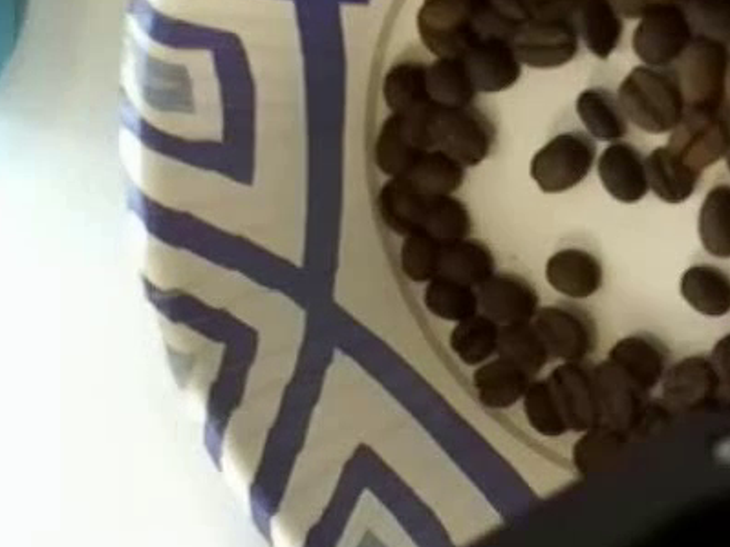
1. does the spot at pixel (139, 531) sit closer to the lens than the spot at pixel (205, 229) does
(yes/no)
No
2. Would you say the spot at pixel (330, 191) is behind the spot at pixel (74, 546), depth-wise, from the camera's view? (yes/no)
No
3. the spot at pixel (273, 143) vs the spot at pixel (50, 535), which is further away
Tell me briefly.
The spot at pixel (50, 535) is further.
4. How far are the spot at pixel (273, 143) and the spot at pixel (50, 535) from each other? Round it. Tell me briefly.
They're about 0.33 meters apart.
